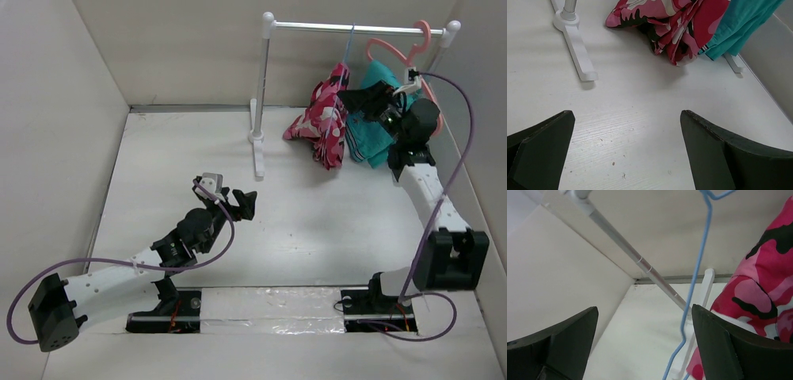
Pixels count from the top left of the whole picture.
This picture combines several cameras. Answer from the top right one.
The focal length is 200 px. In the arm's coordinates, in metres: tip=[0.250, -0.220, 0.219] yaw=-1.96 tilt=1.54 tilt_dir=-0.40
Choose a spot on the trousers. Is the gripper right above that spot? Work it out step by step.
Trousers: at (678, 10)
Where the gripper would land: (585, 179)
Gap right in the picture ≈ 0.130 m
Gap up in the picture ≈ 0.319 m
Picture right, in the arm's axes = (cos(yaw), sin(yaw)) = (cos(-1.96), sin(-1.96)) = (-0.379, -0.925)
Picture up, in the arm's axes = (-sin(yaw), cos(yaw)) = (0.925, -0.379)
Move = gap right * picture right + gap up * picture up = 0.130 * (-0.379, -0.925) + 0.319 * (0.925, -0.379) = (0.246, -0.241) m
Goal = tip + move = (0.250, -0.220) + (0.246, -0.241) = (0.496, -0.461) m
Distance to move = sqrt(0.246^2 + (-0.241)^2) = 0.344 m
Lined up (within 0.02 m)? 0.344 >= 0.02, so no
